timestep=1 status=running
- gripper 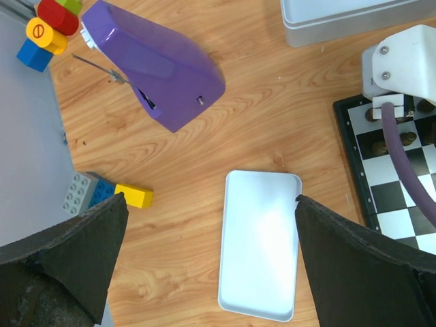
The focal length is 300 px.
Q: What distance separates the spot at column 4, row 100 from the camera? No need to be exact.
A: about 45 centimetres
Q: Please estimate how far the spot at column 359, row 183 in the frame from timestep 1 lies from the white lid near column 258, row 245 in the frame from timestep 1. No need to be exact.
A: about 15 centimetres
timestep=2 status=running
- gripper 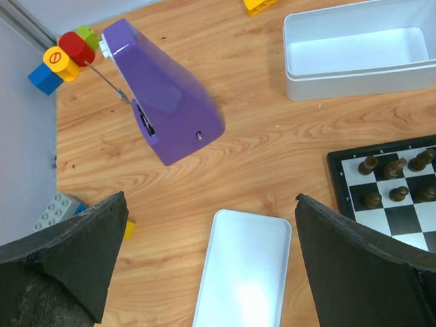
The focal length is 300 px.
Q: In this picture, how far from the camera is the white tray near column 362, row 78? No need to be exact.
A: about 36 centimetres
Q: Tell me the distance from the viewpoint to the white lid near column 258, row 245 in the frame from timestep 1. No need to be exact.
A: about 39 centimetres
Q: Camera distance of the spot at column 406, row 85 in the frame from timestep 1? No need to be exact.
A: about 20 centimetres
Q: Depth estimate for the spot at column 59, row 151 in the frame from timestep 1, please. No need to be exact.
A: about 52 centimetres
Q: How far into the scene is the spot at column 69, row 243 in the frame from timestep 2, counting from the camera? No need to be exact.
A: about 9 centimetres
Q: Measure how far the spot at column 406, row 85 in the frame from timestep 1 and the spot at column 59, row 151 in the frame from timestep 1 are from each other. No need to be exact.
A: about 52 centimetres
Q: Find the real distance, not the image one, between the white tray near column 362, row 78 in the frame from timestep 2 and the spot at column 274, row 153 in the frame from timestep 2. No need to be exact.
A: about 14 centimetres
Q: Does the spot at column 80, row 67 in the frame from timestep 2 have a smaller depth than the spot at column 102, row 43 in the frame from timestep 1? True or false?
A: false
